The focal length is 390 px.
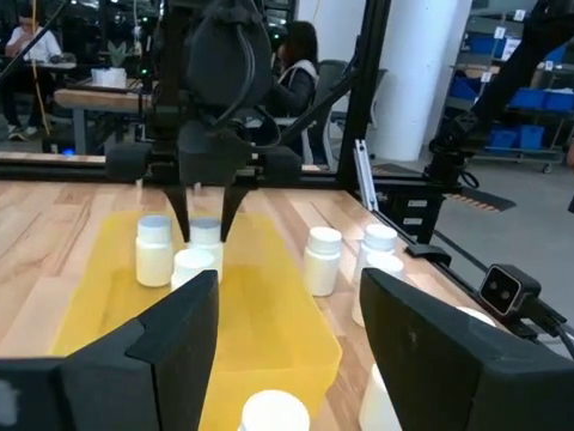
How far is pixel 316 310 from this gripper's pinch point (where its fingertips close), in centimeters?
19.5

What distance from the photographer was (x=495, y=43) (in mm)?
4183

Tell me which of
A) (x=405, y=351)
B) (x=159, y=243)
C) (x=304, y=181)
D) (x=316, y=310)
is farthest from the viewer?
(x=304, y=181)

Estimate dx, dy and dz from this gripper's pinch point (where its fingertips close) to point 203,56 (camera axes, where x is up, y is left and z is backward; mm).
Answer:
(129, 59, -154)

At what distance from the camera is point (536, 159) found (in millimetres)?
5090

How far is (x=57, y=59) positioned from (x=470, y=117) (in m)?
3.681

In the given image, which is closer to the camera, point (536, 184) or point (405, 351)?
point (405, 351)

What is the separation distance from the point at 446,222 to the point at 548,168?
3.246m

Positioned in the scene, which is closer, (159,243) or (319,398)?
(319,398)

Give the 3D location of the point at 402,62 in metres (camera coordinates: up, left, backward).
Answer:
(1.453, -1.091, -3.777)

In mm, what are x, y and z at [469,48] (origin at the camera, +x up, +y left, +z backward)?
(1783, -1938, -4274)

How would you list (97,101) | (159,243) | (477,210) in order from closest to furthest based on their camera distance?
1. (159,243)
2. (97,101)
3. (477,210)

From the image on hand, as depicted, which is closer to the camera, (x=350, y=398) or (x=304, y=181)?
(x=350, y=398)

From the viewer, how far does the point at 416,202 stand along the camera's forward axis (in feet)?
2.879

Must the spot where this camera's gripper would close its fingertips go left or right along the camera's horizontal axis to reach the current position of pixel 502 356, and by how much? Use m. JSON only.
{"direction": "right", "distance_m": 0.031}

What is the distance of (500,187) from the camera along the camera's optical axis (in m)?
4.411

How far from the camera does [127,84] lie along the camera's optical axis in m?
2.102

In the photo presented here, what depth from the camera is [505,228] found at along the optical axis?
129.41 inches

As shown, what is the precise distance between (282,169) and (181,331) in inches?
12.56

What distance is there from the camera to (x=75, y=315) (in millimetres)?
269

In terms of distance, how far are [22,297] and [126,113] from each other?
67.13 inches

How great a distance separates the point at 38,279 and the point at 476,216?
3.637 metres

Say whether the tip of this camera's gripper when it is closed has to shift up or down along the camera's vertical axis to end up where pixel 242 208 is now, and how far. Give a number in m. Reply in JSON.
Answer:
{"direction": "up", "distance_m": 0.031}

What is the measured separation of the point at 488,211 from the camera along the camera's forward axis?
3431 mm

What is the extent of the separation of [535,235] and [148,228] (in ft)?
11.619

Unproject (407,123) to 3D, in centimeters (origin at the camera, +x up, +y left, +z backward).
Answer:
(91.4, -119.1, -396.8)

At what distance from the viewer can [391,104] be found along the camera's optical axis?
12.781 feet
